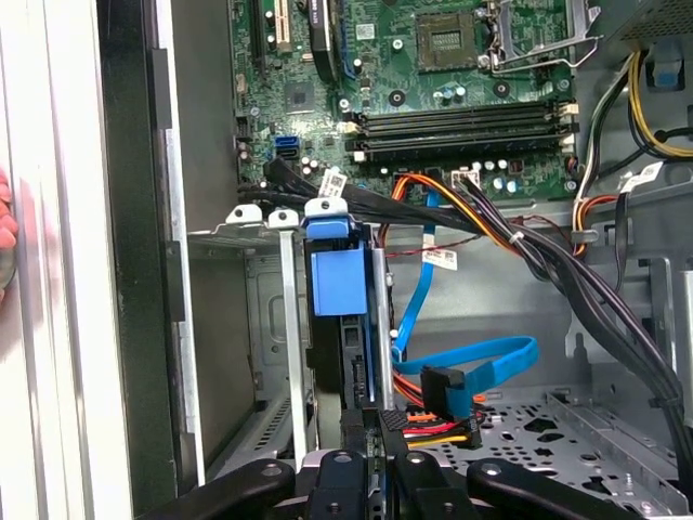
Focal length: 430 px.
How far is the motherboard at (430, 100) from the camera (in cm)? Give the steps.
Actual size: about 24.3 cm
Edges: (235, 100), (572, 100)
Size in pixels = 572 - 235 = 337 px
Depth = focal length * actual size / size in pixels = 430 * 24.3 / 337 = 31.0 cm
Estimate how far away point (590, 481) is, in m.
0.21
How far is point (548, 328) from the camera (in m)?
0.32
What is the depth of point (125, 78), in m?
0.16
